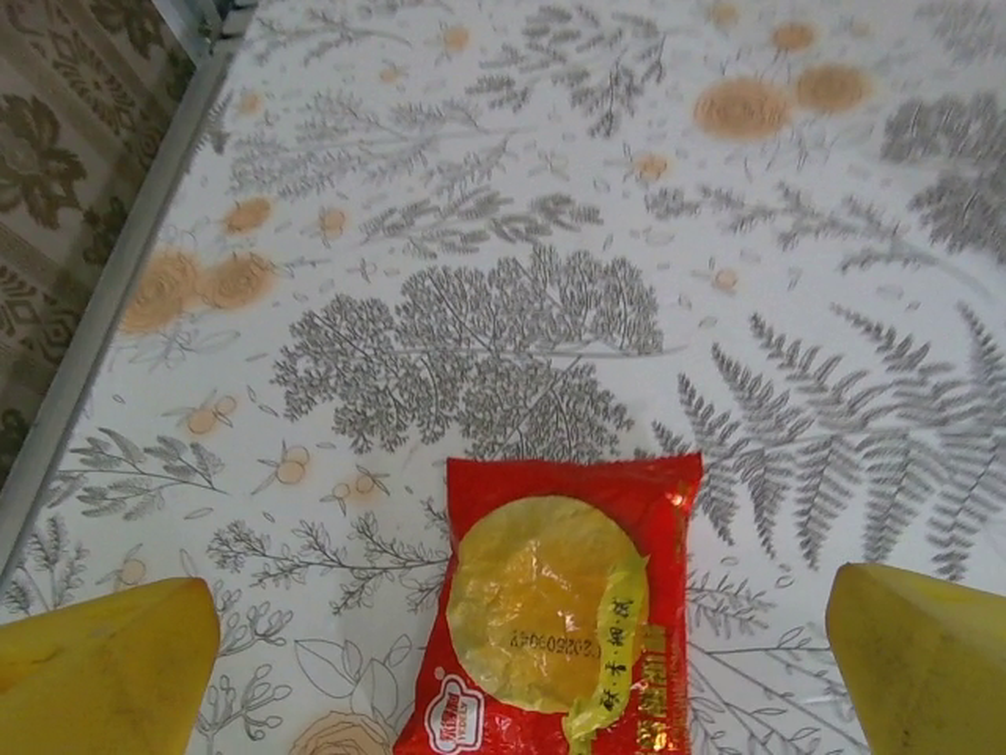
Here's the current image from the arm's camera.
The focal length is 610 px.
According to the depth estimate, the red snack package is 17.4 cm from the camera.
